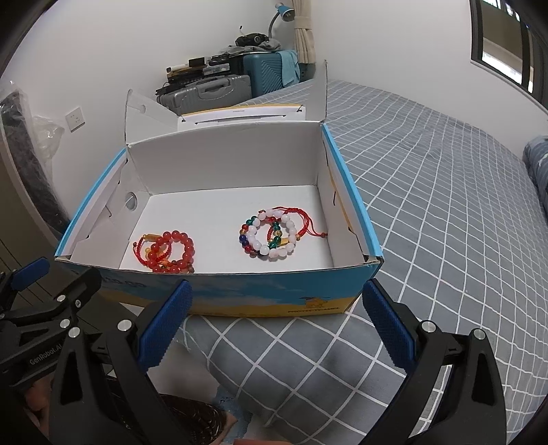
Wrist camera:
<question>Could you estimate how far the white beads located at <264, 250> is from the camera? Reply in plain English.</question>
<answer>Close to 26.1 cm.</answer>
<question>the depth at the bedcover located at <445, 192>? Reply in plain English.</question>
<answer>Roughly 38.5 cm from the viewpoint.</answer>
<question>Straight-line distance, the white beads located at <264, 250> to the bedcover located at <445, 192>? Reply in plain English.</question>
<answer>Approximately 44.3 cm.</answer>
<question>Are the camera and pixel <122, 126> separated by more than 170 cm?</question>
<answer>No</answer>
